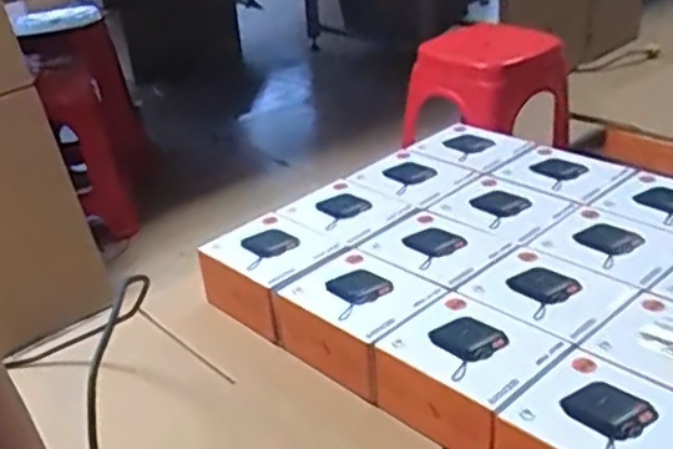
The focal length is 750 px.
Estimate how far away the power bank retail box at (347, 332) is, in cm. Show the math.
Edge pixels: (279, 341), (445, 290)
Physical span ≈ 15.2 cm
Apparent span = sqrt((445 - 279)^2 + (341 - 290)^2) = 174 px
Distance = focal length * physical span / apparent span = 750 * 15.2 / 174 = 65.5 cm
